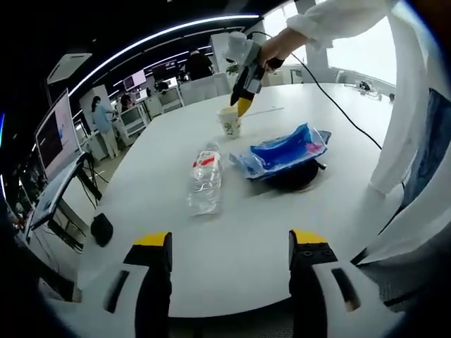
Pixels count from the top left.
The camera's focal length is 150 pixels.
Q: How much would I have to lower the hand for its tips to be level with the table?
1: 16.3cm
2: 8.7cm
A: 2: 8.7cm
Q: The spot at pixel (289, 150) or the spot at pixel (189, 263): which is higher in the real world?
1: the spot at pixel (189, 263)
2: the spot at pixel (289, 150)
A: 2: the spot at pixel (289, 150)
